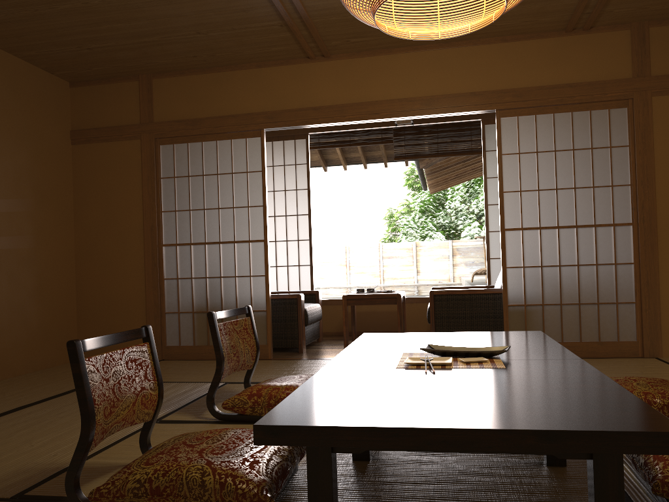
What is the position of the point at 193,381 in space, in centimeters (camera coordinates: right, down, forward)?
(-97, 82, 398)

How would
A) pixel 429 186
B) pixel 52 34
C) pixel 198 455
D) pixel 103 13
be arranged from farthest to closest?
pixel 429 186 → pixel 52 34 → pixel 103 13 → pixel 198 455

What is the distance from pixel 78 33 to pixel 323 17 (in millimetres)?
1775

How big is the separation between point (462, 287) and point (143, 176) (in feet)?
10.3

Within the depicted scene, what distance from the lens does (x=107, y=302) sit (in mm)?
5143

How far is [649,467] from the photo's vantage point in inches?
68.3

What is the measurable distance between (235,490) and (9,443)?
1.53 meters

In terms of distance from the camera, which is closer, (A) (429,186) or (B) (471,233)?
(A) (429,186)

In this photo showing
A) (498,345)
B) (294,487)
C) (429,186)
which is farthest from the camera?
(429,186)

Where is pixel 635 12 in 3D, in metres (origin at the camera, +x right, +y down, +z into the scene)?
(2.15, -1.79, 4.14)

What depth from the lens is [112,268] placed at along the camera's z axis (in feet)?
16.8

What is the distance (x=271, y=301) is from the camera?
5.22 metres

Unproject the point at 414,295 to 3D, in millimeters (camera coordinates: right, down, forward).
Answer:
(1096, 445, 7935)

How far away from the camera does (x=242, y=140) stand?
8.66 m

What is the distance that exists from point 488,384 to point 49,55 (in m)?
4.36

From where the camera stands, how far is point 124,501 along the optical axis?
1.72 metres

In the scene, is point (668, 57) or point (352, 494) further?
point (668, 57)

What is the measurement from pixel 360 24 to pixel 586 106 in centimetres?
183

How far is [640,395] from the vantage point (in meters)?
2.47

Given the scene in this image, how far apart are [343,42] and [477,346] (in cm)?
286

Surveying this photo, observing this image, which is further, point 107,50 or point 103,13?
point 107,50

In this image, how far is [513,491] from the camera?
6.13 ft

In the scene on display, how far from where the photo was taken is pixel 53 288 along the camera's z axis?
4.91 metres
